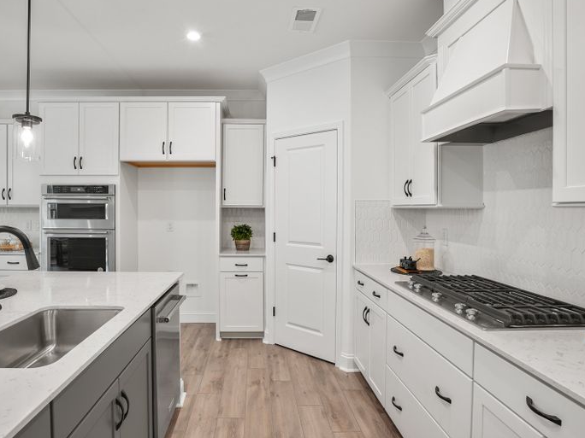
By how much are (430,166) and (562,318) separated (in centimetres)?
121

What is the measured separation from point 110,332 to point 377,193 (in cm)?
241

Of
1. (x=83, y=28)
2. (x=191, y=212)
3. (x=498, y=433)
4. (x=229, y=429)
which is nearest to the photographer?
(x=498, y=433)

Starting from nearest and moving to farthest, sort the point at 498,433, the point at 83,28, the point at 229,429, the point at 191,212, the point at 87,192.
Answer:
the point at 498,433
the point at 229,429
the point at 83,28
the point at 87,192
the point at 191,212

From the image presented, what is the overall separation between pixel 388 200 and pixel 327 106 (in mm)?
999

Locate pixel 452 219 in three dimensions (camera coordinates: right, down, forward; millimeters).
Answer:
(1160, 6, 2704)

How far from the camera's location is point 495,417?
1304 mm

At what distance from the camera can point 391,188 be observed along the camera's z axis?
309 cm

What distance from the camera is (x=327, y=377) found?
2.95 m

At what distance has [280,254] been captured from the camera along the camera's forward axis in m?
3.51

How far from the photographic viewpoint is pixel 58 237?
3.50m

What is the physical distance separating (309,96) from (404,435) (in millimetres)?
2735

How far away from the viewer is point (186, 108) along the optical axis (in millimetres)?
3669

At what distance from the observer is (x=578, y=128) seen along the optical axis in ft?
4.27

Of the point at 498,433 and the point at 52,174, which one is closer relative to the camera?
the point at 498,433

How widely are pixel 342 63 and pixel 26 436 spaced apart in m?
3.18

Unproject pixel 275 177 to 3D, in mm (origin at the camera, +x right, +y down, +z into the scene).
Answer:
(-177, -417, 3514)

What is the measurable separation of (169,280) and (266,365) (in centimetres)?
139

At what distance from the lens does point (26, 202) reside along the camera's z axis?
3803mm

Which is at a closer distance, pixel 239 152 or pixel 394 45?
pixel 394 45

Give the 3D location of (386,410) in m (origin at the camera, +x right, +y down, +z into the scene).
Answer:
(0.60, 1.24, 2.35)

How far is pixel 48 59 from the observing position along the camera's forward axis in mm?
3236
